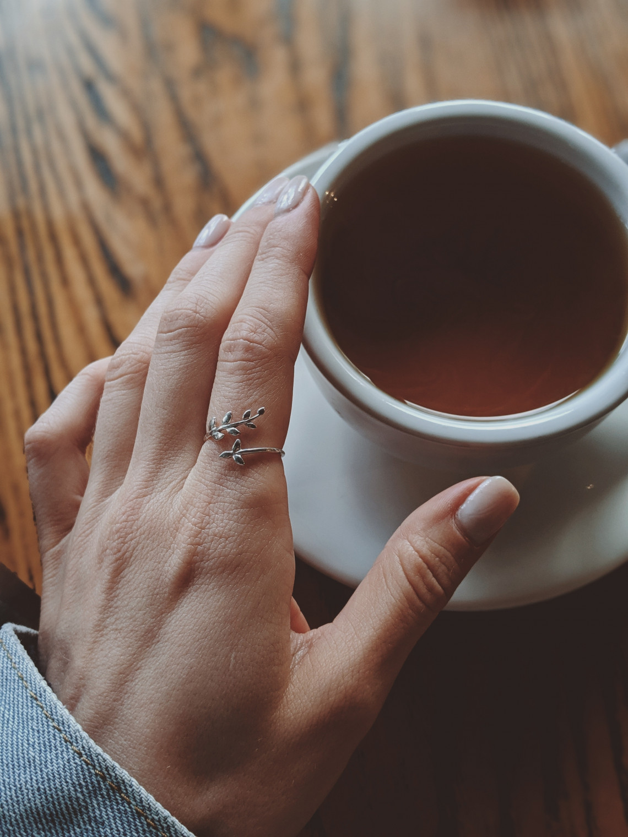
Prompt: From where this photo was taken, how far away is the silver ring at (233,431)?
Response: 21.3cm

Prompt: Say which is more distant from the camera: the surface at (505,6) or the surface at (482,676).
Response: The surface at (505,6)

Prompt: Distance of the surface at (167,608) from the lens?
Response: 20.6cm

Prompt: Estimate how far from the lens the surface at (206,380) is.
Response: 22.5cm

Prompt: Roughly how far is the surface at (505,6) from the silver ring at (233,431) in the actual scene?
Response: 16.9cm

